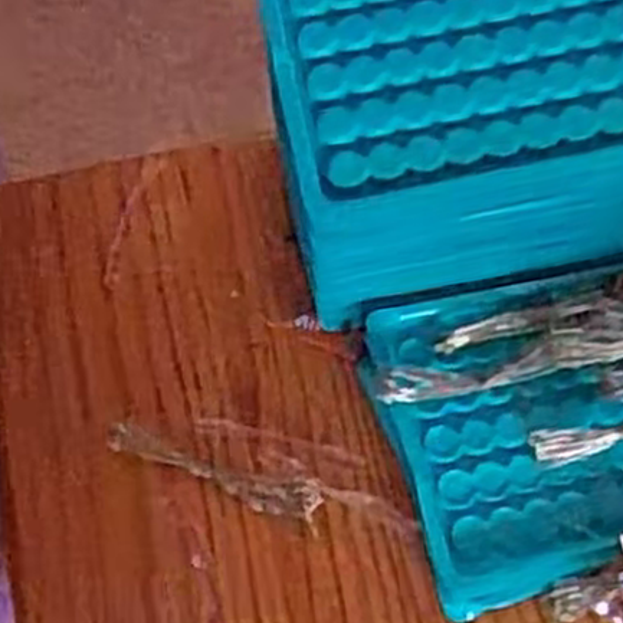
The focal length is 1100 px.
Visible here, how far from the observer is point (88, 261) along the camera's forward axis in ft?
1.34

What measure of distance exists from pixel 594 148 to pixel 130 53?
86.7 cm

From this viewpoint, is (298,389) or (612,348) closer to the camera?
(612,348)

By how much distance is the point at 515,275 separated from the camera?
363 millimetres

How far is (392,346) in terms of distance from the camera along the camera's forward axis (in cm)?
36.1

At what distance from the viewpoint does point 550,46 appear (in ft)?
1.07

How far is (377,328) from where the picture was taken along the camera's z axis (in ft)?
1.19

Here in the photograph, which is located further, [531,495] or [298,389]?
[298,389]

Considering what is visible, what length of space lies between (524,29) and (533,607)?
0.18m

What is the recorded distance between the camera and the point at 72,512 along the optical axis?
36.1 cm

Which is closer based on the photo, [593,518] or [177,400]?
[593,518]

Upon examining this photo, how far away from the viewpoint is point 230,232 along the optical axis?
16.04 inches

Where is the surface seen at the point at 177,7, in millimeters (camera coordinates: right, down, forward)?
(-134, -306, 1121)

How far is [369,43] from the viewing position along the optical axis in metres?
0.33

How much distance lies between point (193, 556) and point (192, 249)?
114 mm

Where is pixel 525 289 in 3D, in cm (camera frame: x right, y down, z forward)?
(7.1, -0.7, 36.1)

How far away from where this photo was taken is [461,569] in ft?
1.08

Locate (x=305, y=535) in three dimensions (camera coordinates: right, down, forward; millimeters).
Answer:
(-2, 73, 357)

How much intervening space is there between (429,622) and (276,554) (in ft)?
0.18

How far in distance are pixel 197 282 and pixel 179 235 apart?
21mm

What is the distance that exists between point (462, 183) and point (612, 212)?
0.06 m
